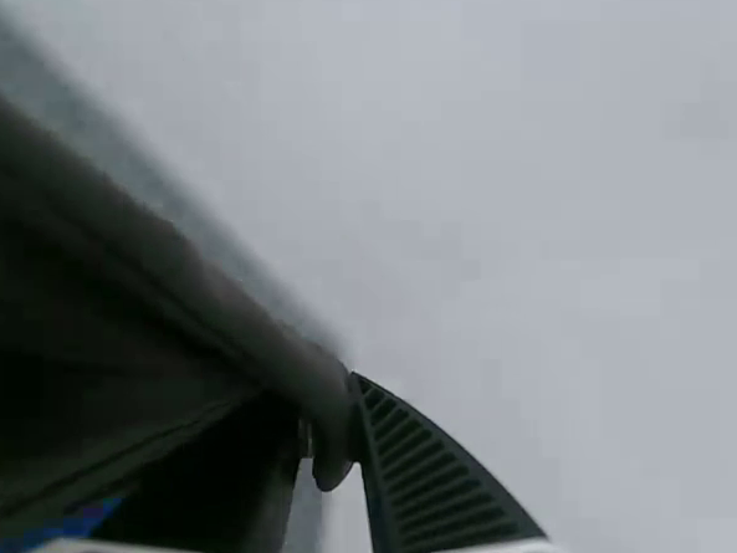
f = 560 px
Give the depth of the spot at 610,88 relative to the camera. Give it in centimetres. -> The depth is 40.5 cm.
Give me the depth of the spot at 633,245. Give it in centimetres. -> The depth is 43.3 cm.
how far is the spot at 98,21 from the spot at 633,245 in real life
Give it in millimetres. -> It's about 475 mm.
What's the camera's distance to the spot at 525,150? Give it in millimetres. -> Looks like 431 mm.
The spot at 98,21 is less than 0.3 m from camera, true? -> no
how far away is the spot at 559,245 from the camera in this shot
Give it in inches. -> Looks like 17.6 in.
